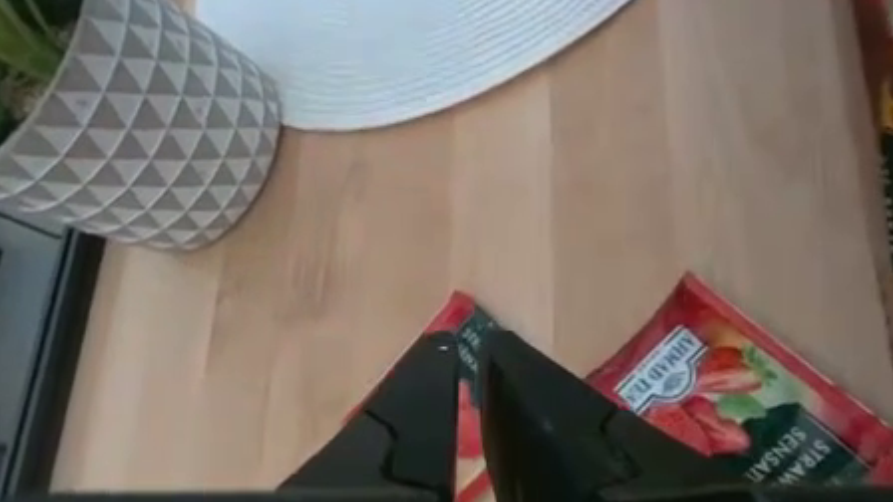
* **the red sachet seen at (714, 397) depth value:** 21 centimeters
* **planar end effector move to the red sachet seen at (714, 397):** 9 centimeters right, 7 centimeters down
